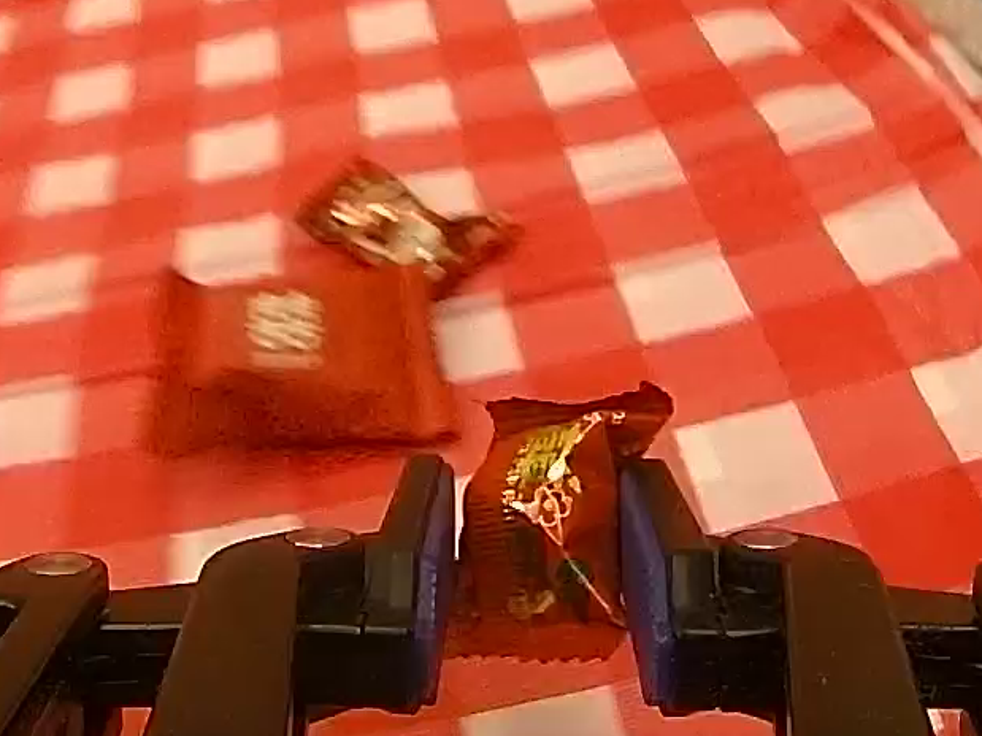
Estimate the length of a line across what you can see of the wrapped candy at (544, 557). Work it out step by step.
True size ≈ 3.1 cm
Opposite edges: (523, 657), (579, 403)
Size in pixels = √((579 − 523)² + (657 − 403)²) = 260 px
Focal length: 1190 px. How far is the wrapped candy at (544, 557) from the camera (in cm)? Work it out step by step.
Distance = focal length × true size / size in pixels = 1190 × 3.1 / 260 = 14.2 cm
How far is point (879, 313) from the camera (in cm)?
27.2
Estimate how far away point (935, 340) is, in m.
0.26
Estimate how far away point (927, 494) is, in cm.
23.1
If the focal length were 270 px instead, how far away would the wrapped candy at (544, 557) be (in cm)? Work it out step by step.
Distance = focal length × true size / size in pixels = 270 × 3.1 / 260 = 3.2 cm
